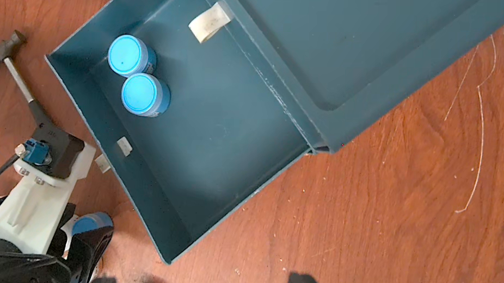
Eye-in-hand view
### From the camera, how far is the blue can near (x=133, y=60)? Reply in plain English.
The depth is 32.7 cm.

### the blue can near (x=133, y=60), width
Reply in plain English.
roughly 4.4 cm

